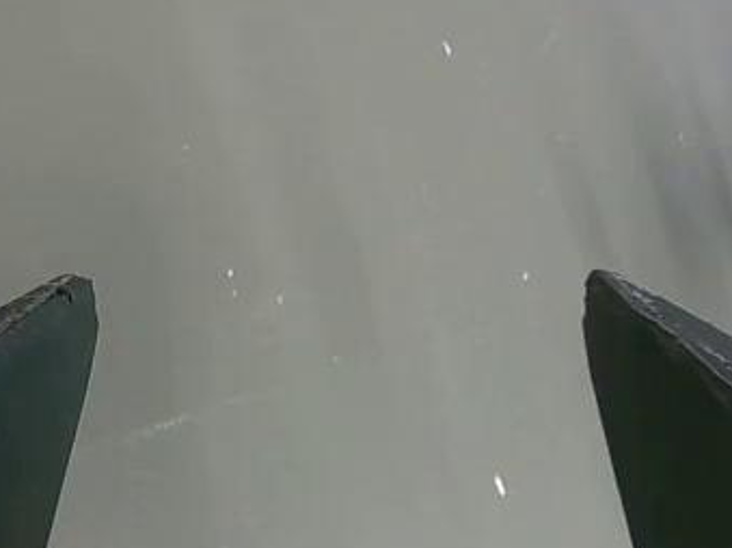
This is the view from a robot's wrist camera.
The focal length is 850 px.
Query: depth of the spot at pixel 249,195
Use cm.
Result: 29.6 centimetres.
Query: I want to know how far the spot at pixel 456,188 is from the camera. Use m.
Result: 0.362 metres.
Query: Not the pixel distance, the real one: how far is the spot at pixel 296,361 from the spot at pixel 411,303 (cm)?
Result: 5.9 centimetres.
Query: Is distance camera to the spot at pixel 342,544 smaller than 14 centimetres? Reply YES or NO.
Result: NO.
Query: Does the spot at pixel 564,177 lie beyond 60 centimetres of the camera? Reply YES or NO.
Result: NO.
